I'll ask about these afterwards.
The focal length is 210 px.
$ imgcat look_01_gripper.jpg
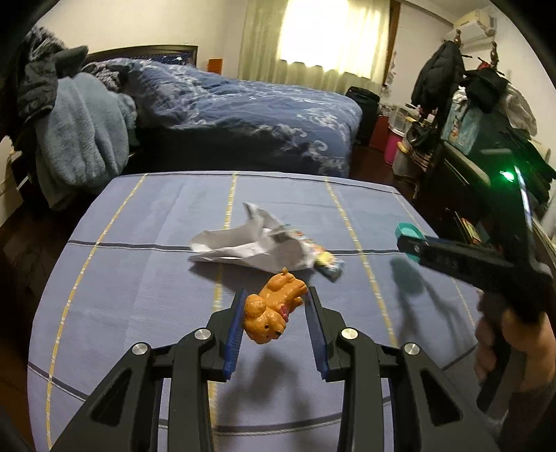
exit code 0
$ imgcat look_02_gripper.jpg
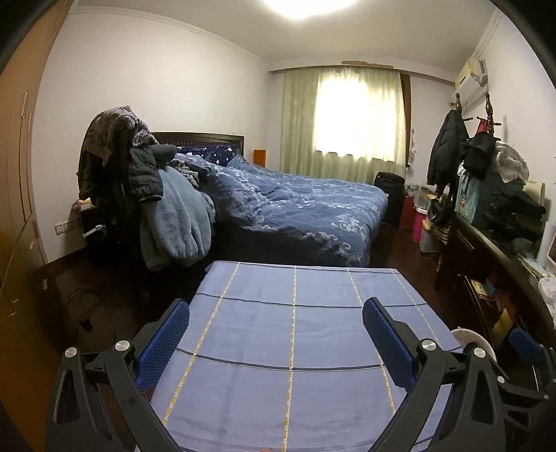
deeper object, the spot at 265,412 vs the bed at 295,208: the bed at 295,208
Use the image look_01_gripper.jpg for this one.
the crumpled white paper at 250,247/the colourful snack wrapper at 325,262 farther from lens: the colourful snack wrapper
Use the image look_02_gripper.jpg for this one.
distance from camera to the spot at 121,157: 50.4cm
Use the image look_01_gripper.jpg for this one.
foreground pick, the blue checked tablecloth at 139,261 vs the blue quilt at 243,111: the blue checked tablecloth
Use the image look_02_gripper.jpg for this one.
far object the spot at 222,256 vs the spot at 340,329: the spot at 222,256
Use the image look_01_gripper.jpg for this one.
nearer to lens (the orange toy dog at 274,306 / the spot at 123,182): the orange toy dog at 274,306
